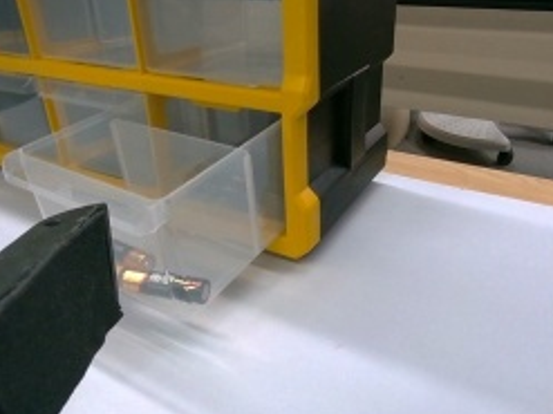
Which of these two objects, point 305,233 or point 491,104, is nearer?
point 305,233

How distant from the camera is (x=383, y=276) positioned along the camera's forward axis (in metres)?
0.325

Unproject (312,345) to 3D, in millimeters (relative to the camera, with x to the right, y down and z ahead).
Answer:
(20, 78, 274)

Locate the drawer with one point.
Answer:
(155, 186)

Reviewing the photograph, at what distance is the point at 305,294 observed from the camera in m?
0.313

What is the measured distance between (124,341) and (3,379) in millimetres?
232

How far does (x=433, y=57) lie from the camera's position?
4.600 ft

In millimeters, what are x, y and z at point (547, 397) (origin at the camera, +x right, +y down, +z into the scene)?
(131, 92, 233)

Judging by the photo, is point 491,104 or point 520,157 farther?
point 520,157

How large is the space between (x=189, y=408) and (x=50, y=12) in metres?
0.305

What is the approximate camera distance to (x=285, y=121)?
28.6cm

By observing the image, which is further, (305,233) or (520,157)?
(520,157)

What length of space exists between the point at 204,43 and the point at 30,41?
178 mm

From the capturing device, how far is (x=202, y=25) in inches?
11.74

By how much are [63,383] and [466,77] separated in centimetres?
149.5

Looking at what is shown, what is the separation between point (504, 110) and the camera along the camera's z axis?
138.8 cm

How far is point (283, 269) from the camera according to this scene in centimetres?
33.7

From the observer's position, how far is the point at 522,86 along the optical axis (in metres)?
1.327
